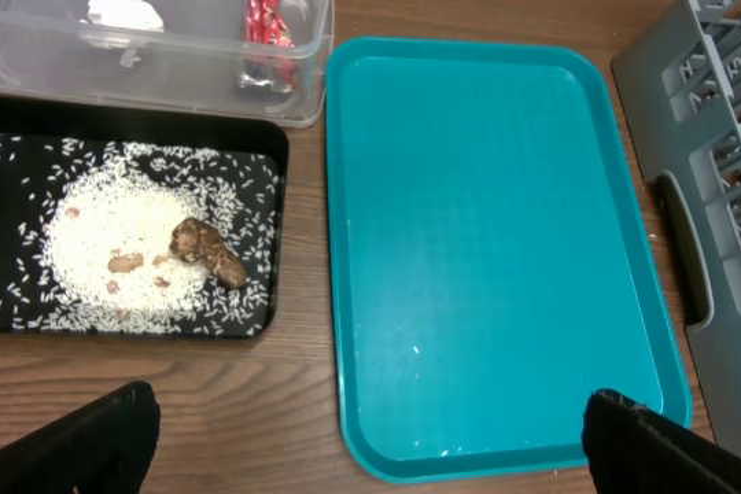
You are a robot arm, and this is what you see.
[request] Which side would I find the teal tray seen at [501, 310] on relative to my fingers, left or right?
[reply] Going by the photo, right.
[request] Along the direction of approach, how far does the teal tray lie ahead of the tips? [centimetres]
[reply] Something like 25.9 cm.
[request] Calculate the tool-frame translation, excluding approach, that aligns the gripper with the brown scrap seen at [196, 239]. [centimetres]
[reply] Shift 13.7 cm to the left and 7.4 cm down.
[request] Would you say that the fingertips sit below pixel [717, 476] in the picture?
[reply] No.
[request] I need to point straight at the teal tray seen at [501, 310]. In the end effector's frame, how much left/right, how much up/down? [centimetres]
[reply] The sideways and vertical offset from the gripper's axis to the teal tray seen at [501, 310] is 11.3 cm to the right and 15.1 cm down.
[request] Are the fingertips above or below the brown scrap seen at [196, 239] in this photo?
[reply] In the photo, the fingertips are below the brown scrap seen at [196, 239].
